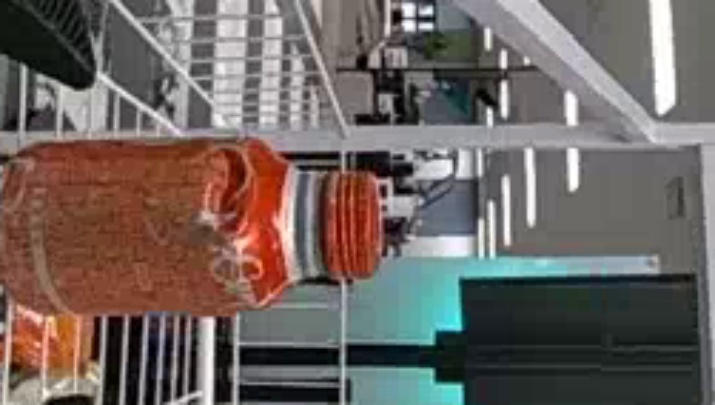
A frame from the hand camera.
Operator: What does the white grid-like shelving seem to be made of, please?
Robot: It seems to be made of metal wire, possibly with a white coating.
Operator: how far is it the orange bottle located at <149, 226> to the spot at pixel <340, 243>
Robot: around 6.2 centimeters
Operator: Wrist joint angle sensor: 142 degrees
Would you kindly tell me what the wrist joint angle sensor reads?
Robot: The wrist joint angle sensor reads 142 degrees.
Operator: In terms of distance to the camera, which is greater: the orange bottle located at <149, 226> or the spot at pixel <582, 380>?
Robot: the spot at pixel <582, 380>
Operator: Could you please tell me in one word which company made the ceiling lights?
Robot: Unknown
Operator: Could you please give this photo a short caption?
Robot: Red bottle seen sideways
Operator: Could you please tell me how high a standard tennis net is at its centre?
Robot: A standard tennis net is 3 feet (about 0.91 metres) high at its centre.
